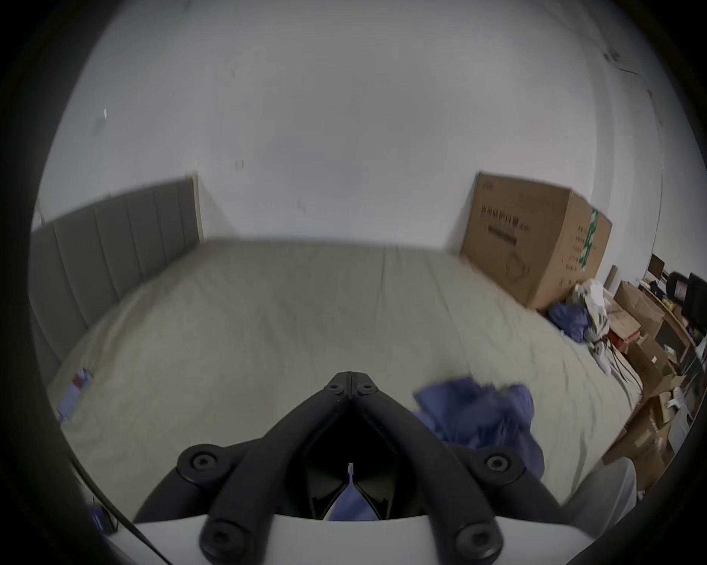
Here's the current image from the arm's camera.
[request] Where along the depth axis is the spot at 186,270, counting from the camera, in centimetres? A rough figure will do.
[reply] 66 centimetres
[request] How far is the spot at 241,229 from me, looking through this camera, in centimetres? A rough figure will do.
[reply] 103 centimetres
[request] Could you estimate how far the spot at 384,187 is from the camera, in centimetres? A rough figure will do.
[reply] 100 centimetres
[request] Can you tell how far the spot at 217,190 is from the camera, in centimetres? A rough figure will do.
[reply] 91 centimetres
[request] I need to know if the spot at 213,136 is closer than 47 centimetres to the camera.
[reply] no
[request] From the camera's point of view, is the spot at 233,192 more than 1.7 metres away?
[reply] no
